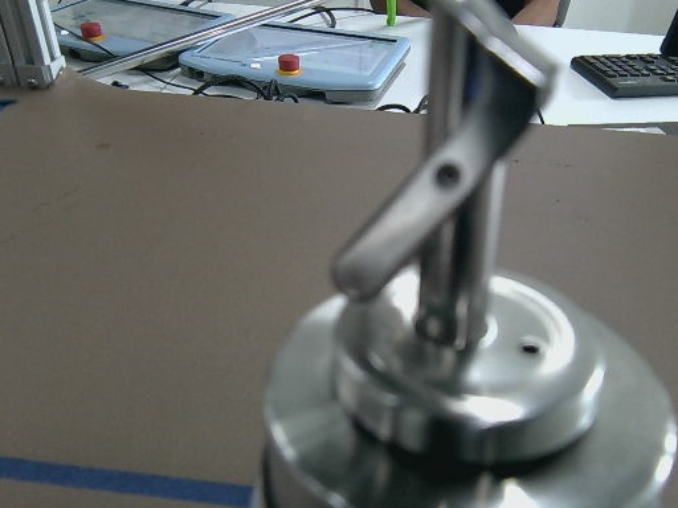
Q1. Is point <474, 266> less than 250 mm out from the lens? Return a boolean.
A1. true

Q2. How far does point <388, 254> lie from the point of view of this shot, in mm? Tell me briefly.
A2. Looking through the camera, point <388, 254> is about 118 mm away.

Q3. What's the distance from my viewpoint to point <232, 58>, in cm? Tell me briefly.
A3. Point <232, 58> has a depth from the camera of 87.3 cm.

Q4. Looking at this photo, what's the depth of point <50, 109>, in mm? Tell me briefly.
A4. Along the camera's viewing axis, point <50, 109> is 555 mm out.

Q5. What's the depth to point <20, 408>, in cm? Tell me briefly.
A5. The range from the camera to point <20, 408> is 29.1 cm.

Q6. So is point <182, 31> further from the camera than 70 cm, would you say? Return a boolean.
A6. true

